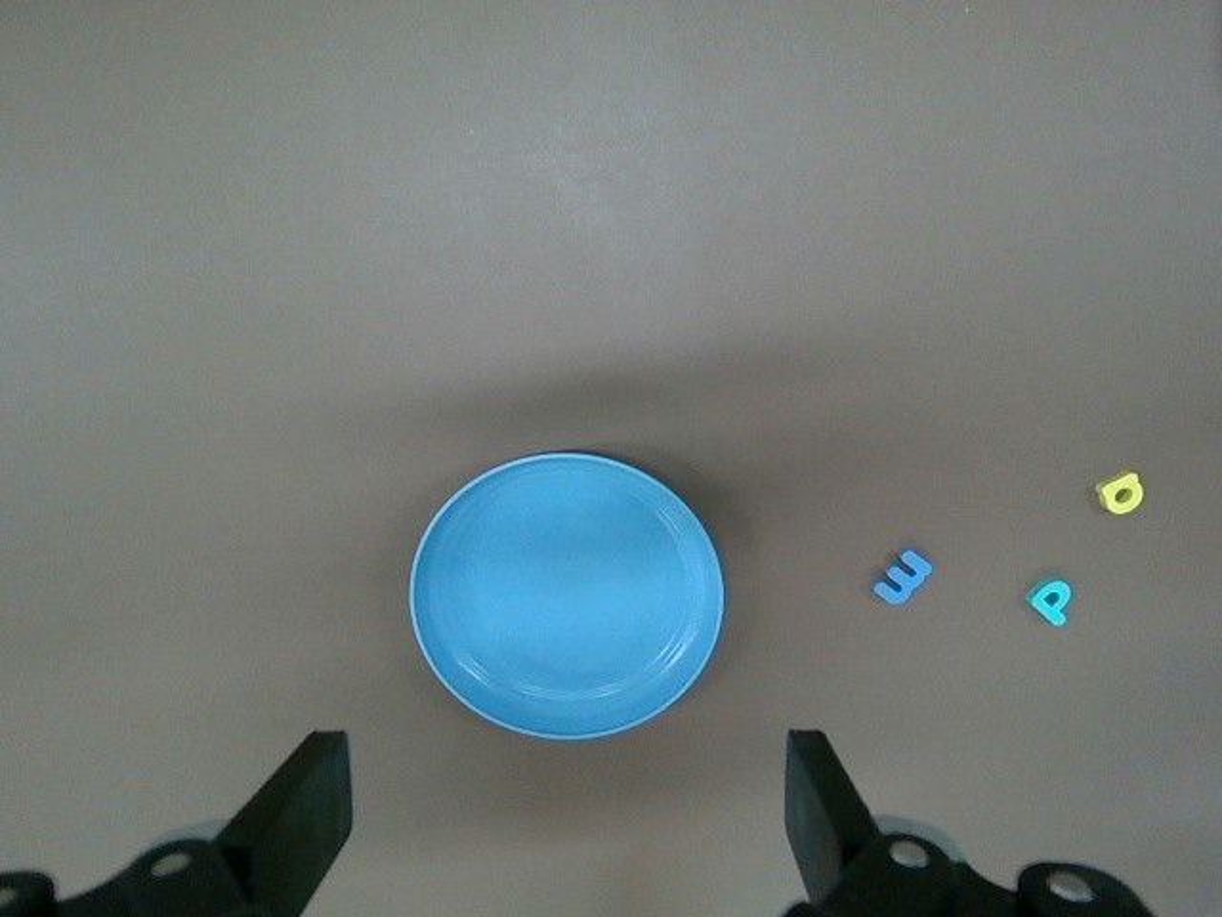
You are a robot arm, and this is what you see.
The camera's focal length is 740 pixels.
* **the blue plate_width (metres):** 0.196
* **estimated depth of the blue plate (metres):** 0.484
